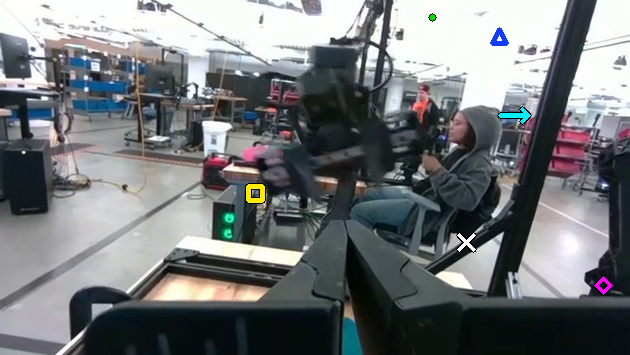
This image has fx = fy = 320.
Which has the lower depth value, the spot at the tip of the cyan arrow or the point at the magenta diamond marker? the point at the magenta diamond marker
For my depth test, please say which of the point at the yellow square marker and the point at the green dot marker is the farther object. the point at the green dot marker
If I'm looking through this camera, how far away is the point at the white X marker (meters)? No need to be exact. 0.7 m
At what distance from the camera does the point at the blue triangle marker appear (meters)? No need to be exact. 4.6 m
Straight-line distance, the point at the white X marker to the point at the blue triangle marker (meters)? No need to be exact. 5.0 m
